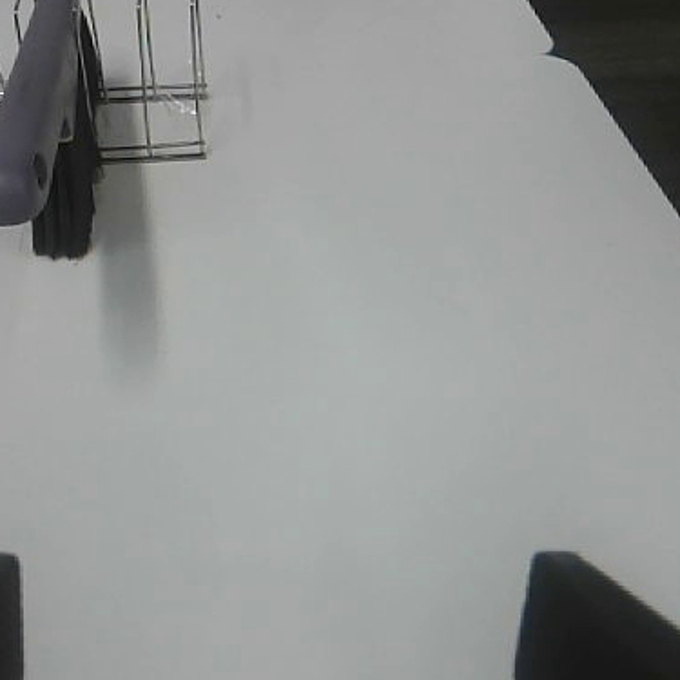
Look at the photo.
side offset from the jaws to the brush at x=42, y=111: 10.4 cm to the left.
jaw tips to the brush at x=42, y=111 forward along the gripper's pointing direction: 36.4 cm.
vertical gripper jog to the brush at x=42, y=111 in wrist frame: 3.6 cm up.
